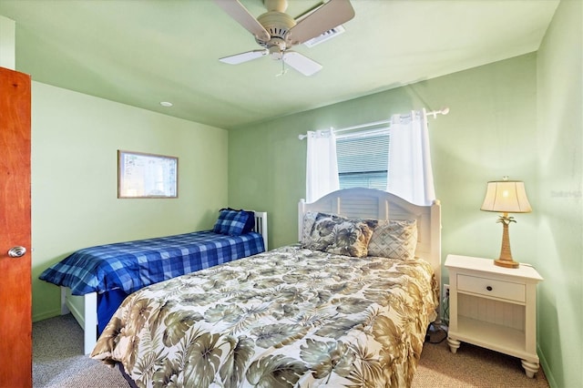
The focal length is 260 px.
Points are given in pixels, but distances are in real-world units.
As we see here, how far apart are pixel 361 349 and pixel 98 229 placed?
343cm

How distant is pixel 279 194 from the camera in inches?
155

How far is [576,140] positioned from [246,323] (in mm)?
1990

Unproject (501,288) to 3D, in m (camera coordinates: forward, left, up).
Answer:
(1.96, -1.59, -0.72)

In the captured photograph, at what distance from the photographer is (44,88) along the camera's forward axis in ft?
9.17

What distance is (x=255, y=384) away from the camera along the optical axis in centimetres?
95

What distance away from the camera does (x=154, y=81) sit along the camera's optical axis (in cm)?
271

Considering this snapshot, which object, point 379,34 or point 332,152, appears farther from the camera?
point 332,152

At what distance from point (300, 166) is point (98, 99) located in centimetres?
267

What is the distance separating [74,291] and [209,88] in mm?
2334

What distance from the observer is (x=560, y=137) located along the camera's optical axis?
166 cm

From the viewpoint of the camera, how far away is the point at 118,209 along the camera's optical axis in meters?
3.39

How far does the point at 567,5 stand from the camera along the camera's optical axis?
1509mm

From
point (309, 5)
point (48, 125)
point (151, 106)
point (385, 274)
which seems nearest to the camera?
point (309, 5)

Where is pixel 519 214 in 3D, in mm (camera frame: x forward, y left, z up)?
(2256, -1990, -179)

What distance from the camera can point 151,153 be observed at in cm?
371

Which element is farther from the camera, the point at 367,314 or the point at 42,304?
the point at 42,304

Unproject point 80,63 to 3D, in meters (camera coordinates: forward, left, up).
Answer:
(2.35, 1.92, 1.19)

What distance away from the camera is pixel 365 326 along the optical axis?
1202 mm

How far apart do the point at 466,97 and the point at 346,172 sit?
56.5 inches

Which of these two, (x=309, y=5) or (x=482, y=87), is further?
(x=482, y=87)

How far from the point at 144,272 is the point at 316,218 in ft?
6.11

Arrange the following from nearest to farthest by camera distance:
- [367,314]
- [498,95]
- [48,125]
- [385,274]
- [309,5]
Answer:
[367,314] < [309,5] < [385,274] < [498,95] < [48,125]
